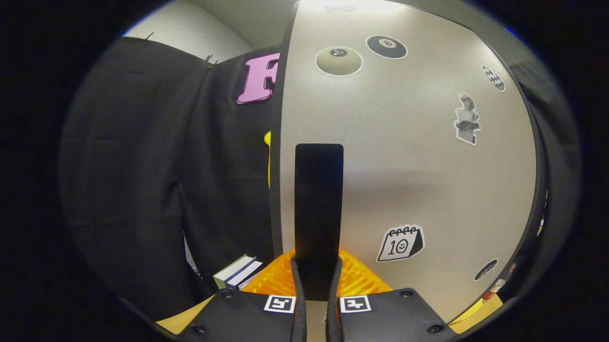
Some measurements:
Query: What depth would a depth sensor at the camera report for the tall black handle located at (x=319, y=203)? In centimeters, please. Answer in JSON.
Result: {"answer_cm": 11.1}
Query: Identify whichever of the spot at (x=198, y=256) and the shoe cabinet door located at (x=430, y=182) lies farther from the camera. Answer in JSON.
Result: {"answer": "spot at (x=198, y=256)"}
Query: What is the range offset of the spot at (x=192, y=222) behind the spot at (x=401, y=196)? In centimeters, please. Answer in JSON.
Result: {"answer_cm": 62.9}
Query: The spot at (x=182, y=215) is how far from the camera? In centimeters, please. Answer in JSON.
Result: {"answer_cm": 74.9}
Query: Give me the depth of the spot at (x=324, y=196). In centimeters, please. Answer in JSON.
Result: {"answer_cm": 11.0}
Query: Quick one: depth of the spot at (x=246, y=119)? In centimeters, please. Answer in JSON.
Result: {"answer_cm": 73.3}
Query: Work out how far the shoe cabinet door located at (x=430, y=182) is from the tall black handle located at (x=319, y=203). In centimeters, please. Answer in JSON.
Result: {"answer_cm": 10.7}
